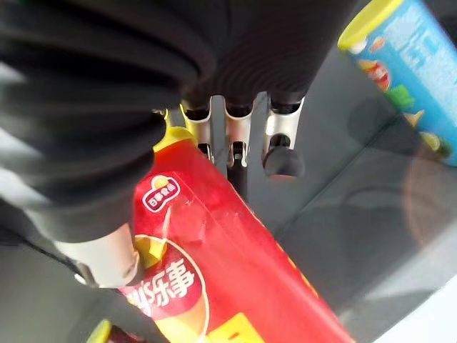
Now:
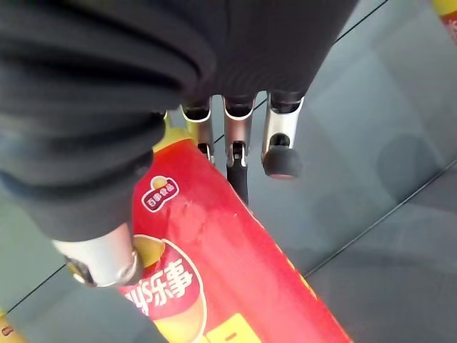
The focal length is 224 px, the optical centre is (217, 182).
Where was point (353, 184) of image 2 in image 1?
[339, 133]
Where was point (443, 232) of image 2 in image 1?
[400, 159]
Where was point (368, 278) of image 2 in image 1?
[352, 197]
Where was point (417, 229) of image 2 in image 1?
[384, 158]
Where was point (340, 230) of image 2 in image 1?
[332, 168]
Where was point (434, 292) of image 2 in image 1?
[390, 201]
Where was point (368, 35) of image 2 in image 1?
hidden
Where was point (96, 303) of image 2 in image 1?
hidden
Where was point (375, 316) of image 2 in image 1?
[355, 220]
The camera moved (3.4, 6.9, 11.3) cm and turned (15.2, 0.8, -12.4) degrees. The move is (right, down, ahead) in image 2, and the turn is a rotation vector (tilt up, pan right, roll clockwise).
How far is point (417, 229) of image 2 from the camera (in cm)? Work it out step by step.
In image 1: (384, 158)
Lens distortion: small
Without the rotation = (384, 158) rotated by (-15.2, -0.8, 12.4) degrees = (379, 254)
Disparity in x = 379 - 417 = -38 px
Pixels from centre = 379 - 217 = 162 px
Depth = (focal length * move right - pixels from centre * move ahead) / disparity = (224 * 3.4 - 162 * 11.3) / (-38) = (761.6 - 1830.6) / (-38) = -1069 / (-38) = 28.1 cm
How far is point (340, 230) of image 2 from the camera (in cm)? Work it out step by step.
In image 1: (332, 168)
Lens distortion: small
Without the rotation = (332, 168) rotated by (-15.2, -0.8, 12.4) degrees = (326, 253)
Disparity in y = 253 - 230 = 23 px
Pixels from centre = 253 - 182 = 71 px
Depth = (focal length * move down - pixels from centre * move ahead) / disparity = (224 * 6.9 - 71 * 11.3) / 23 = (1545.6 - 802.3) / 23 = 743.3 / 23 = 32.3 cm
